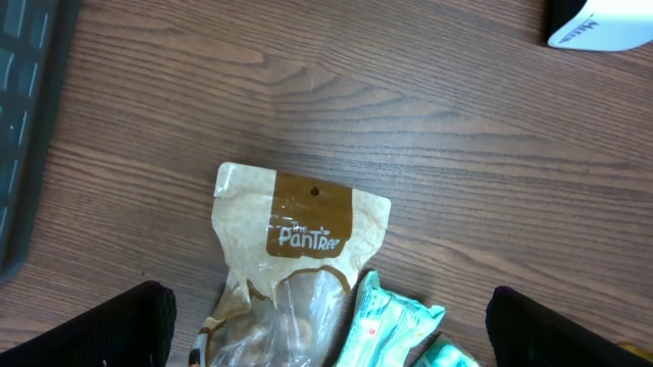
If the teal wrapper located at column 439, row 352 and the pantree pouch located at column 300, row 225 were swept rightward together in the camera's view, which of the pantree pouch located at column 300, row 225 or the teal wrapper located at column 439, row 352 would be at the back, liable to be bumped from behind? the pantree pouch
If you walked around to the far side and faced the camera, would the teal wrapper located at column 439, row 352 be on your left or right relative to the pantree pouch located at column 300, row 225? left
